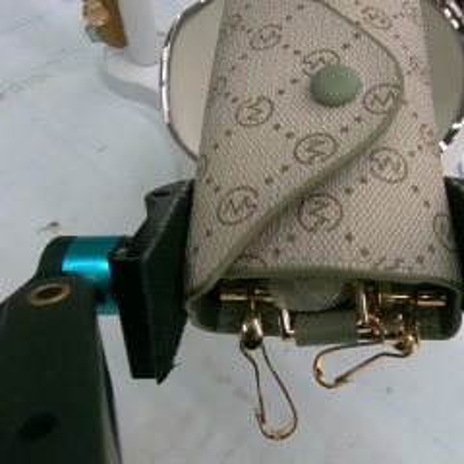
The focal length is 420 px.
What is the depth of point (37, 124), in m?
0.260
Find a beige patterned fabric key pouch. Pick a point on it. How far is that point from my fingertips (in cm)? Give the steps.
Where the fingertips would meet: at (319, 256), depth: about 11.2 cm
Beige patterned fabric key pouch: at (321, 248), depth: about 8.5 cm
Forward = object depth - fingertip depth = 8.5 - 11.2 = -2.7 cm
Right of the fingertips: about -0.2 cm
Down from the fingertips: about -0.3 cm
Total distance = sqrt(forward^2 + right^2 + down^2) = sqrt((-2.7)^2 + (-0.2)^2 + (-0.3)^2) = 2.7 cm
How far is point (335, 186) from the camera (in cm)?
8.9
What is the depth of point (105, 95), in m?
0.278
